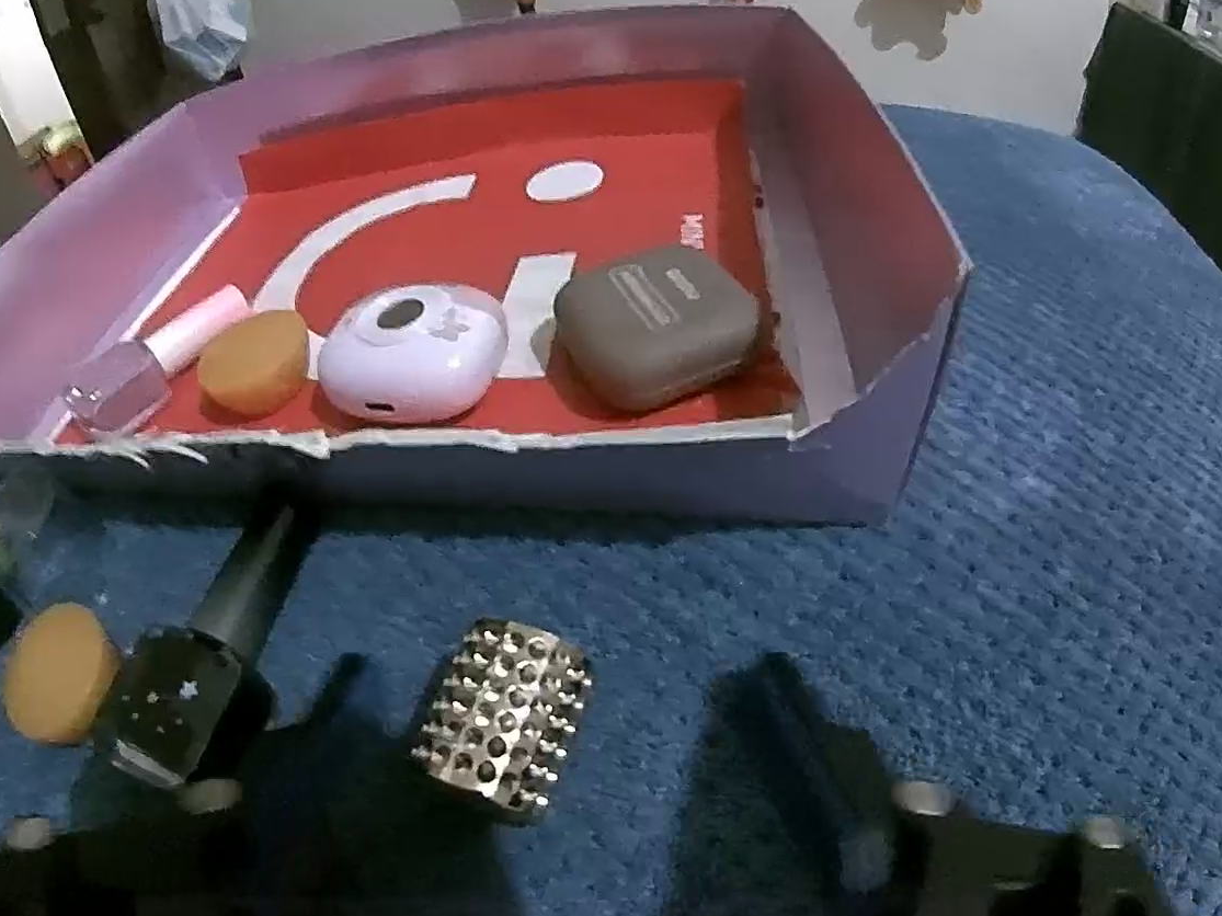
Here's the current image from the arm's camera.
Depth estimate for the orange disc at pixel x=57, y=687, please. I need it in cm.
12.4 cm

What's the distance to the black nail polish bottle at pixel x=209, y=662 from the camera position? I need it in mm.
120 mm

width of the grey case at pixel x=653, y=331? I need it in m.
0.051 m

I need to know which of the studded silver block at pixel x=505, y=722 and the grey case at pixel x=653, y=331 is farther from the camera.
the grey case

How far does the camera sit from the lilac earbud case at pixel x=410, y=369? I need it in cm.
16.4 cm

